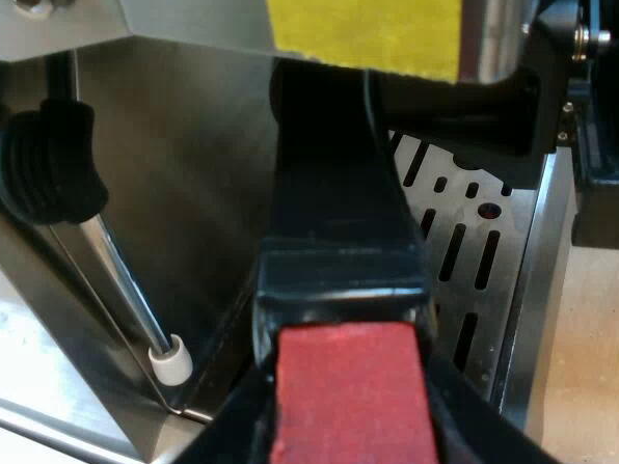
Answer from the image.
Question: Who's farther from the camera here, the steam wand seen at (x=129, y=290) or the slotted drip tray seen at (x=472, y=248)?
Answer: The slotted drip tray

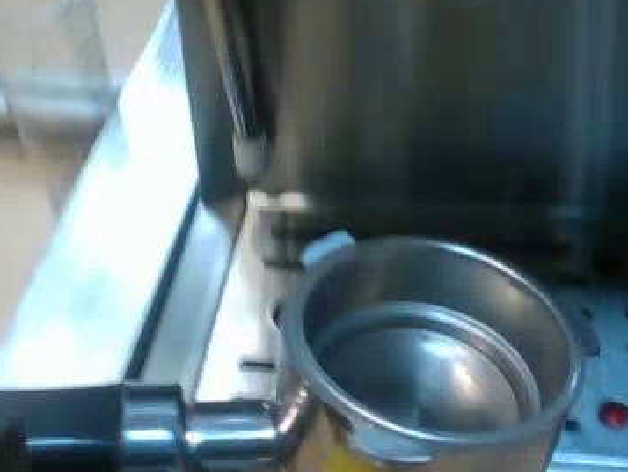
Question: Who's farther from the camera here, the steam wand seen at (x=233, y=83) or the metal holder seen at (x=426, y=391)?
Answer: The steam wand

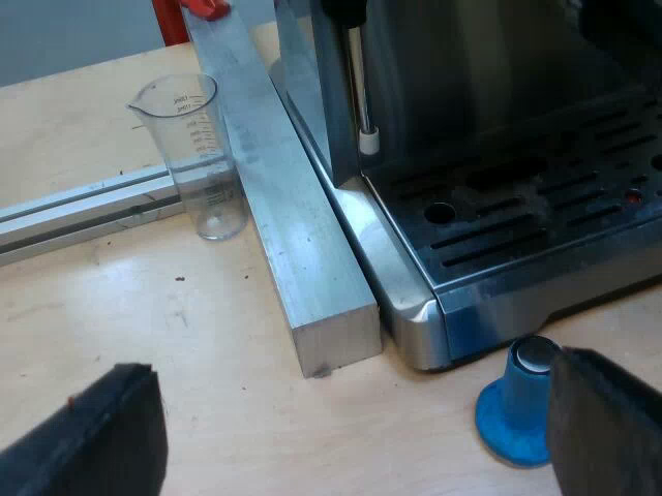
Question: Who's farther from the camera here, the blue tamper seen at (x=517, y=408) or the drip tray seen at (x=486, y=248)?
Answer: The drip tray

